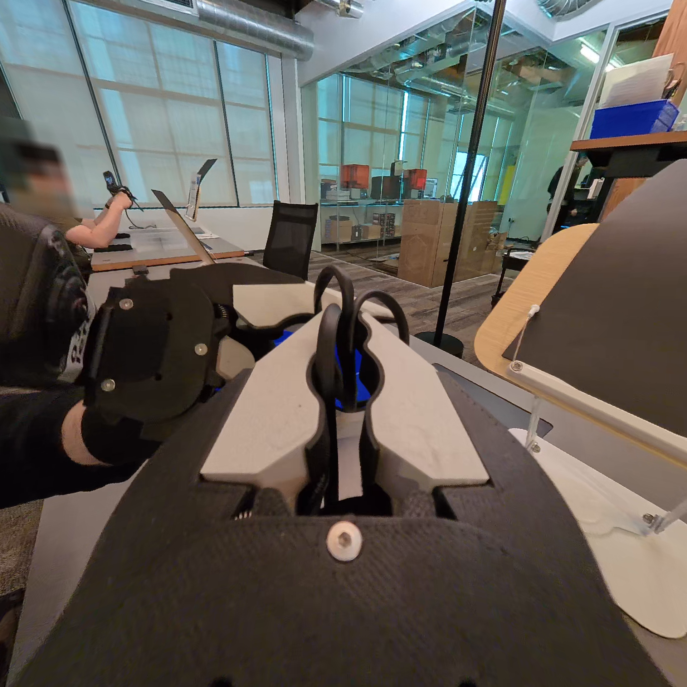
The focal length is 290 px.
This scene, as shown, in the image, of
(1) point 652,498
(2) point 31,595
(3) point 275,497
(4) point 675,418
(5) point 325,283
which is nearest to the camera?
(3) point 275,497

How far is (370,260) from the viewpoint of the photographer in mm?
4677

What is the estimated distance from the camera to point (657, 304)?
0.986ft

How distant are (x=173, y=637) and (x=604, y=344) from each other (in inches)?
16.02

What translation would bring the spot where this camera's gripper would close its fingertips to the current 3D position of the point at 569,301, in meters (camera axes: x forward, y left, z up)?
(0.197, -0.273, 0.037)

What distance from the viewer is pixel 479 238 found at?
11.954 ft

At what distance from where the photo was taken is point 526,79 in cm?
320.1

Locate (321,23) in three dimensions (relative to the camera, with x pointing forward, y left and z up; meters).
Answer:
(3.622, 0.281, 4.017)

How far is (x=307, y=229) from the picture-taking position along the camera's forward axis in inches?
62.28

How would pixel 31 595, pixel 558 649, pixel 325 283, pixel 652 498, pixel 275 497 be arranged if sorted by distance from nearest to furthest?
pixel 558 649 < pixel 275 497 < pixel 325 283 < pixel 31 595 < pixel 652 498

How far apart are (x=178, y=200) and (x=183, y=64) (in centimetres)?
163.4

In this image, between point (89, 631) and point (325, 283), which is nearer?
point (89, 631)

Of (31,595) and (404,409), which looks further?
(31,595)

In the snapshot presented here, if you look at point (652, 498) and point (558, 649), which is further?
point (652, 498)

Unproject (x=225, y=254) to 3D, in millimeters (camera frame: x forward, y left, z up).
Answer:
(1706, 696, 524)

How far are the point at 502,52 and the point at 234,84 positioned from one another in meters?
3.47

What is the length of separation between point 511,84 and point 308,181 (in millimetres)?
2971

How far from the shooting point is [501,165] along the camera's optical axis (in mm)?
3764

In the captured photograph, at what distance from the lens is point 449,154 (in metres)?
4.67

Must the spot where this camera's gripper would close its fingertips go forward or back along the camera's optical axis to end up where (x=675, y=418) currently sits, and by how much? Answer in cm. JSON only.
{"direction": "forward", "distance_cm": 10.0}

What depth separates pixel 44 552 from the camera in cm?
31.6

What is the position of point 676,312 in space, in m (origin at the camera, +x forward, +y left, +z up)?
(0.289, -0.333, 0.031)

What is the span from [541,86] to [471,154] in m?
2.88

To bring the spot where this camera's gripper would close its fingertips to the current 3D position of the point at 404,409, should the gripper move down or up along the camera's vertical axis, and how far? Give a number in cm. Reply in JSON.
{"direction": "down", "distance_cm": 3.3}

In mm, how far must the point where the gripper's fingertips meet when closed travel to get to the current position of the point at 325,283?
20

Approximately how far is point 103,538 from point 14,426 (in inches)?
9.21

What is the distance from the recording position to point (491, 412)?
1.747 feet
